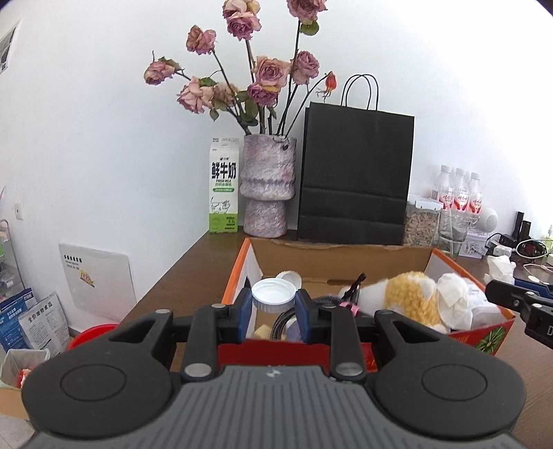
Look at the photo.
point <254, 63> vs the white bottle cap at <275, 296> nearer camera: the white bottle cap at <275, 296>
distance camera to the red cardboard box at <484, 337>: 7 inches
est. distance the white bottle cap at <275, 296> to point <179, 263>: 14 inches
